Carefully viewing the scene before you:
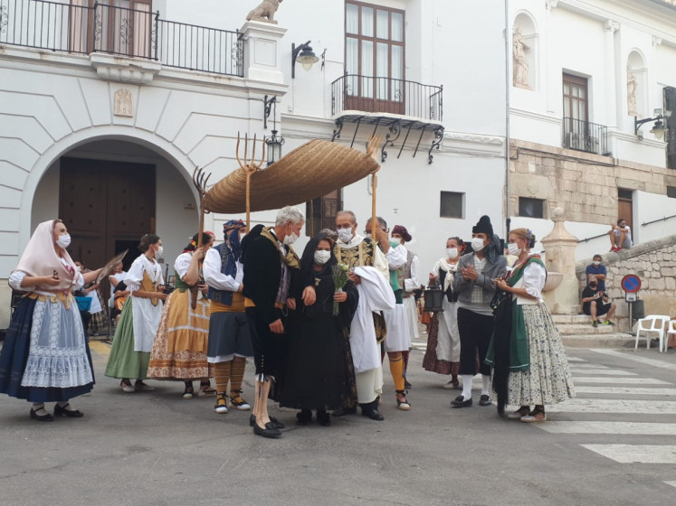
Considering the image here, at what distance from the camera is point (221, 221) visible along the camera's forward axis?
15.6 meters

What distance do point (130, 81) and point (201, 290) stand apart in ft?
29.6

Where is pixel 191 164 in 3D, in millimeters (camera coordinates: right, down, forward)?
(-3122, -1878, 15477)

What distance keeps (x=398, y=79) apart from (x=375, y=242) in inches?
523

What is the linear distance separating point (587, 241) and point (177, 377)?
17.4 m

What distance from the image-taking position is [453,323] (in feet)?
27.7

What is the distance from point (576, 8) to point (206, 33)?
12.5m

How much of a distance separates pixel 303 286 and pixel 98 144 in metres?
12.3

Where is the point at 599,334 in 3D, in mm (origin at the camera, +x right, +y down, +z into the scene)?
(5933, 1859, 16723)

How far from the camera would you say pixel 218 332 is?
668 centimetres

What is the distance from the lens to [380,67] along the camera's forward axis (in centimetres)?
1930

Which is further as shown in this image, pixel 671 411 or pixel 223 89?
pixel 223 89

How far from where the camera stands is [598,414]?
7278 millimetres

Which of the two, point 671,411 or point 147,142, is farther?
point 147,142

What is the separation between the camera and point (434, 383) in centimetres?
929

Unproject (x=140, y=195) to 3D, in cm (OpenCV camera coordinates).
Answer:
(-472, -138, 1738)

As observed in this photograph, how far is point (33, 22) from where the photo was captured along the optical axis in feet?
49.9

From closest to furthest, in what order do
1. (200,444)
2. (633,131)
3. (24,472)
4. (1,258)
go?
(24,472)
(200,444)
(1,258)
(633,131)

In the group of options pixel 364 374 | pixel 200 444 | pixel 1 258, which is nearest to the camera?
pixel 200 444

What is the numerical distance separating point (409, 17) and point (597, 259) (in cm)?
811

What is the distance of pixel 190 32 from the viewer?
16.2 m

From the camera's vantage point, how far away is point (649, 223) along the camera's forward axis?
79.4 ft
